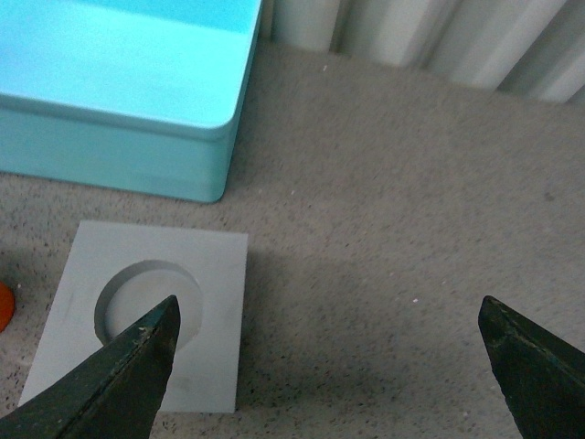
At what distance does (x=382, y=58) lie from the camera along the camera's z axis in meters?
0.430

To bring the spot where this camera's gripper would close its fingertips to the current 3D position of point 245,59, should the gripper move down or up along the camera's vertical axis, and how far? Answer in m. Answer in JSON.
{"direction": "up", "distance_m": 0.128}

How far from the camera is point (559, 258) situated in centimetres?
32.6

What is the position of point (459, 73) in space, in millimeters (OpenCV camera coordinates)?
(206, -186, 448)

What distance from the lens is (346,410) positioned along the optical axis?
23.7 centimetres

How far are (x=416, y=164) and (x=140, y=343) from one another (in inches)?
12.75

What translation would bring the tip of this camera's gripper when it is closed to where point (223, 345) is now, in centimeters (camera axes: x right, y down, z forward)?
(-4.0, 3.4, 6.9)

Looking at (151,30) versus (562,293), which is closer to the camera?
(562,293)

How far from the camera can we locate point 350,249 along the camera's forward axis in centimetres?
29.4

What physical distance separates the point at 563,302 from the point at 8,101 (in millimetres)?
420

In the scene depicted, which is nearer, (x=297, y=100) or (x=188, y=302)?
(x=188, y=302)

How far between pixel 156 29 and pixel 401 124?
0.903 ft

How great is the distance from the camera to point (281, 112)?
35.6 centimetres

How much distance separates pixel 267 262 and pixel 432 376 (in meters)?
0.144

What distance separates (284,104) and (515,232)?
25.0 centimetres

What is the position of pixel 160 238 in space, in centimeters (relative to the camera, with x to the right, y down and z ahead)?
(-7.0, 0.8, 19.1)

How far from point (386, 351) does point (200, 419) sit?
0.132 metres

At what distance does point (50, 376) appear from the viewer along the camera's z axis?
6.04 inches

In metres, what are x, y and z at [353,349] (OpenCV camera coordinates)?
(0.042, 0.089, 0.256)

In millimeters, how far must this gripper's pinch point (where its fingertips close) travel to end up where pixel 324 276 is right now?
181

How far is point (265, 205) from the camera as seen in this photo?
30.1 centimetres

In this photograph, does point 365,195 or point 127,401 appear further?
point 365,195

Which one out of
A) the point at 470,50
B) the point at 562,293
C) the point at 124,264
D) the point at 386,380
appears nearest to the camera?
the point at 124,264

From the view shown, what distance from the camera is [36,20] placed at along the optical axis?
1.174 ft

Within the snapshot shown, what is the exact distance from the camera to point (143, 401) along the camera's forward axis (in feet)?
0.263

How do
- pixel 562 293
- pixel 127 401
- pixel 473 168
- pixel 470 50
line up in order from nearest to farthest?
pixel 127 401 < pixel 562 293 < pixel 473 168 < pixel 470 50

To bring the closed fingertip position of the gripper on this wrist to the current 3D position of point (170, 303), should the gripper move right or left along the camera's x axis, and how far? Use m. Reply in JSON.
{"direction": "left", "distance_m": 0.040}
